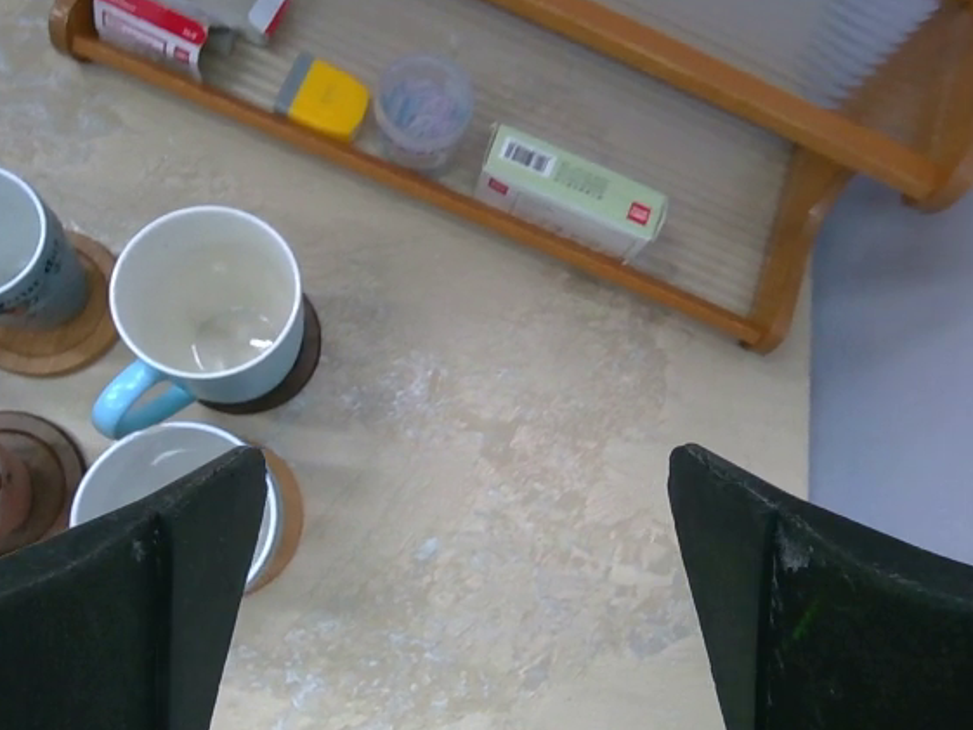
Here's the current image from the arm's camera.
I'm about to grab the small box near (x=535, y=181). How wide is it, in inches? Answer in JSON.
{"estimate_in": 2}
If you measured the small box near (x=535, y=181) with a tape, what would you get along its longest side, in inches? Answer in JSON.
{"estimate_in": 4}
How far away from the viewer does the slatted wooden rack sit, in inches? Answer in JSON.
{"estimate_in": 14}
